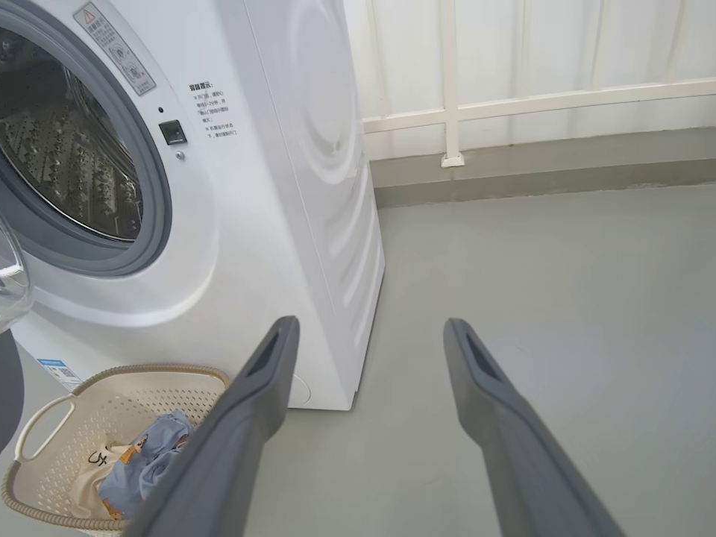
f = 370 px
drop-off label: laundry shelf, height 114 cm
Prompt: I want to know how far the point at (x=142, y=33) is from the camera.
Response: 29 cm

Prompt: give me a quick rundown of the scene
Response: A white front-loading washing machine stands on a smooth grey floor with its door open, and a beige laundry basket with some clothes sits in front of it. A pale railing on a low grey ledge runs along the back. Two grey gripper fingers reach in from the bottom, with nothing between them.

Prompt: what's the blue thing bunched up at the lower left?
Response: a piece of clothing or fabric

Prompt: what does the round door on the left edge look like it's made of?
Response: It looks like clear glass or transparent plastic.

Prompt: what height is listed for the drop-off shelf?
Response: The listed height is 114 cm.

